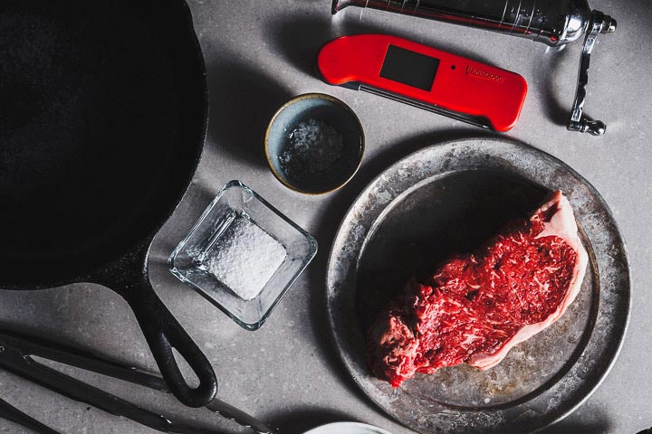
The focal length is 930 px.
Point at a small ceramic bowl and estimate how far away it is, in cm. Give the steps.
Position in the image: (314, 144)
Endpoints: (299, 191), (330, 96)
Apparent size = √((330 - 299)² + (191 - 96)²) = 100 px
Real size ≈ 7.6 cm
Depth = focal length · real size / apparent size = 930 · 7.6 / 100 = 70.7 cm
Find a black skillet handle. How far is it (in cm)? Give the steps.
Position in the image: (160, 327)
Endpoints: (119, 260), (207, 403)
Apparent size = √((207 - 119)² + (403 - 260)²) = 168 px
Real size ≈ 11.3 cm
Depth = focal length · real size / apparent size = 930 · 11.3 / 168 = 62.6 cm
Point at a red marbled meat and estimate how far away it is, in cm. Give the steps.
Position in the image: (483, 299)
Endpoints: (372, 370), (579, 238)
Apparent size = √((579 - 372)² + (370 - 238)²) = 246 px
Real size ≈ 18.5 cm
Depth = focal length · real size / apparent size = 930 · 18.5 / 246 = 69.9 cm
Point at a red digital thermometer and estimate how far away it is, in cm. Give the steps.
Position in the image: (426, 78)
Endpoints: (321, 51), (522, 105)
Apparent size = √((522 - 321)² + (105 - 51)²) = 208 px
Real size ≈ 15.8 cm
Depth = focal length · real size / apparent size = 930 · 15.8 / 208 = 70.6 cm
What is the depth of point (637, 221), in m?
0.741
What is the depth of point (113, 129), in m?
0.671
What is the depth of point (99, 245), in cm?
67.6
